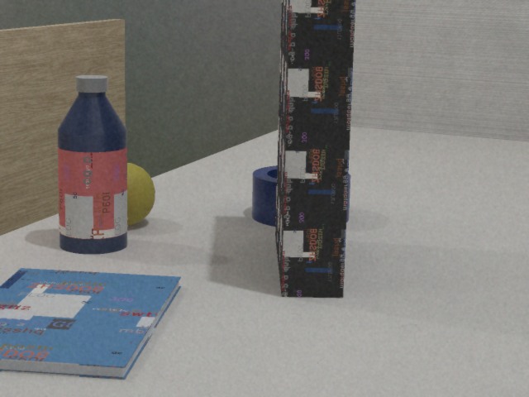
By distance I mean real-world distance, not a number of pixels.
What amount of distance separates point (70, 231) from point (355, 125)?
872 millimetres

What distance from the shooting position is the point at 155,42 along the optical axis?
3.717 m

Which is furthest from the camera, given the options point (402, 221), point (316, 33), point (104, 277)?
point (402, 221)

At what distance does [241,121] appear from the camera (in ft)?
12.212

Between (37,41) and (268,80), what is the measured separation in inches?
78.89

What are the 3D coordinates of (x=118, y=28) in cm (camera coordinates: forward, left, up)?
(194.3, 26.3, 30.6)

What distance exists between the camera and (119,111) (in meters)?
1.977

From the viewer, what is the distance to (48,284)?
89.8 centimetres

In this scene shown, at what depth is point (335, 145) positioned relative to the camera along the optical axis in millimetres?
880

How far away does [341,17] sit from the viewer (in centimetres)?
85.7

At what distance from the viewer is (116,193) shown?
102.0 centimetres

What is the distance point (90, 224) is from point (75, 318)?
209 millimetres

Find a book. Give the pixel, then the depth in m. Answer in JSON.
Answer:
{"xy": [79, 321], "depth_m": 0.811}

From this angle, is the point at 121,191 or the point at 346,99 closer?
the point at 346,99

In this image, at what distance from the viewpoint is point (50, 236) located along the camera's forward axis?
1080 millimetres

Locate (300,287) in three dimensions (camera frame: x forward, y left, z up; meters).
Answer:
(0.907, -0.030, -0.075)

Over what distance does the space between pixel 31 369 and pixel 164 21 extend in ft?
10.017

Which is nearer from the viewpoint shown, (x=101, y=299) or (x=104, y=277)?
(x=101, y=299)
